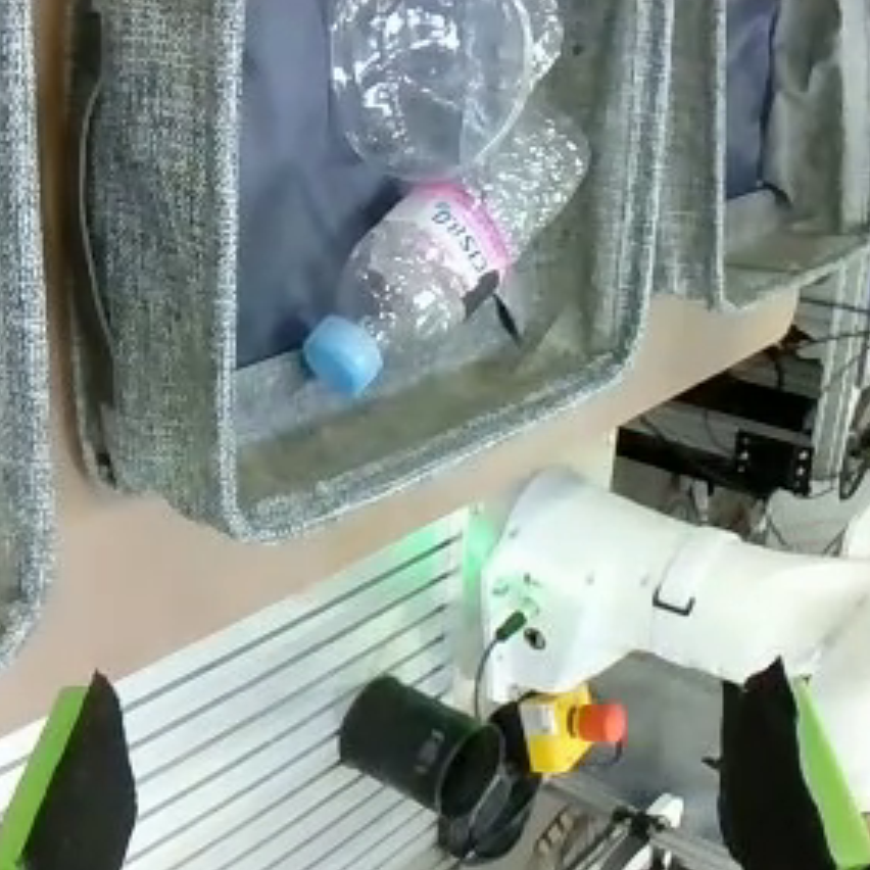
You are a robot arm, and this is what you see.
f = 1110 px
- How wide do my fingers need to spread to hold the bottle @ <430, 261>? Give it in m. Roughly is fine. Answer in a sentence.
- It measures about 0.05 m.
